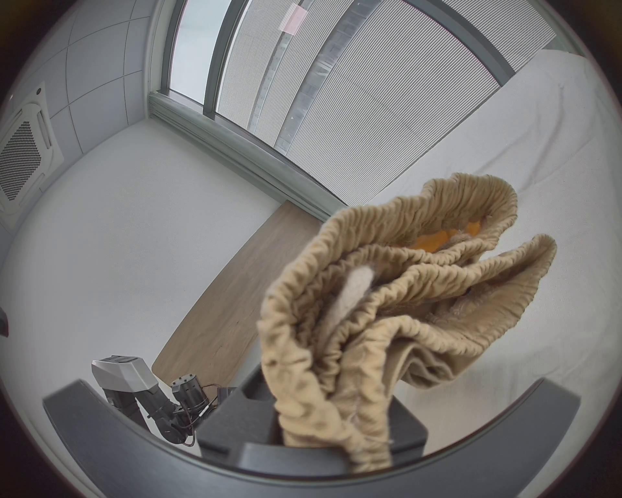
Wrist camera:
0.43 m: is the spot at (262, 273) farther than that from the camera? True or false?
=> True
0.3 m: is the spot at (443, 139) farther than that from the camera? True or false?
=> True
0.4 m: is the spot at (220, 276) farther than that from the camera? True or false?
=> True
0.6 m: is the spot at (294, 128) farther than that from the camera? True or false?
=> True
